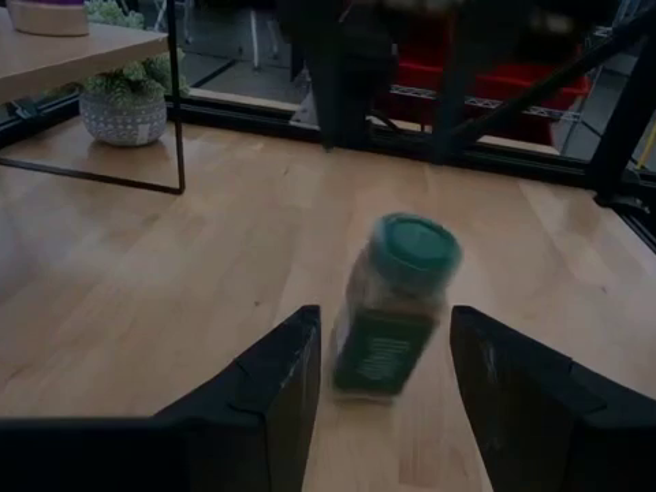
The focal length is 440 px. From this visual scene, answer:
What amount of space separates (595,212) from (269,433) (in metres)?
0.582

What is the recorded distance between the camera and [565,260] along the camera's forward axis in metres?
0.421

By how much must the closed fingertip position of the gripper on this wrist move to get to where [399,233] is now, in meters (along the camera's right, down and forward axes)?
(0.018, -0.026, 0.090)

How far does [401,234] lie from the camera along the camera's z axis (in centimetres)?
19.8

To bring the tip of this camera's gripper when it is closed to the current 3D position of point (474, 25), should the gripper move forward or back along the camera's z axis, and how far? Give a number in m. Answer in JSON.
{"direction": "forward", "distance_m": 0.073}

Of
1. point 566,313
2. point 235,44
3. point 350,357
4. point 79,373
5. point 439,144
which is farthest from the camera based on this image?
point 235,44

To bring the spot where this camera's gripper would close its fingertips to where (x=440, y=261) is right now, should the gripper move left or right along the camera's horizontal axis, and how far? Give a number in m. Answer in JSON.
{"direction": "right", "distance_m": 0.034}

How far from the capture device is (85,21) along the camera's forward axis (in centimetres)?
32.2

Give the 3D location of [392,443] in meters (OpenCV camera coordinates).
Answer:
(0.035, 0.106, 0.233)

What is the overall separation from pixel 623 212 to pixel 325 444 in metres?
0.515

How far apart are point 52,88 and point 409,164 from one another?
427 mm

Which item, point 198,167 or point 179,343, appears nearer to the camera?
point 179,343

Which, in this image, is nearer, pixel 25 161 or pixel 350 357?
pixel 350 357

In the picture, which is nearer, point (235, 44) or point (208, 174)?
point (208, 174)

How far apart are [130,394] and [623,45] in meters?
0.621

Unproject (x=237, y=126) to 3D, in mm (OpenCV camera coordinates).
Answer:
(-124, -163, 613)

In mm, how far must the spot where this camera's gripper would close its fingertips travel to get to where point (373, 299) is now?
86

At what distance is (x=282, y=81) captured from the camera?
3528 mm

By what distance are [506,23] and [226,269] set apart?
251 mm

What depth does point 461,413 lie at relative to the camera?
254 mm

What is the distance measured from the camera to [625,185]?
1.901ft

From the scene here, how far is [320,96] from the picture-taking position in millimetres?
189

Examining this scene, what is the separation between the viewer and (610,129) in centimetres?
55.5

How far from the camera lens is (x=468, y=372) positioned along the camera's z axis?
0.092 meters

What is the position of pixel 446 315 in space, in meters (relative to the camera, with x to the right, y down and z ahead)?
(0.089, 0.052, 0.329)

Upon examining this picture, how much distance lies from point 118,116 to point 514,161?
19.55 inches

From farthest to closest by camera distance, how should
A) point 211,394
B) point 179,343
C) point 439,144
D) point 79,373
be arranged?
point 179,343
point 79,373
point 439,144
point 211,394
